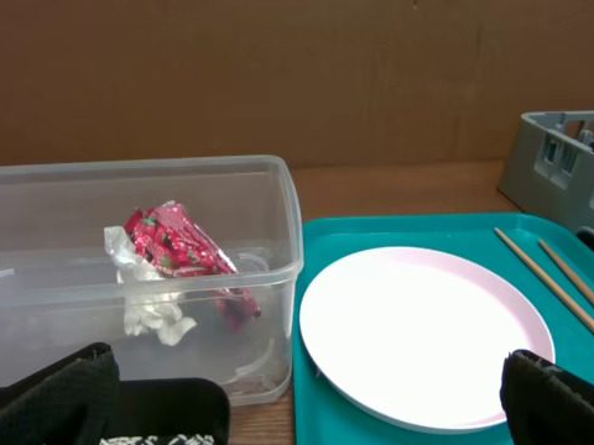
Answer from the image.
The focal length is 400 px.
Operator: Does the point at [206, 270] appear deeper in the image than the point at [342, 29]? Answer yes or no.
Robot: No.
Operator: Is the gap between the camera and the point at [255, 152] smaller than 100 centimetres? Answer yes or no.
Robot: Yes.
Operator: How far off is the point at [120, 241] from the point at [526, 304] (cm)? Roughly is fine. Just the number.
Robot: 31
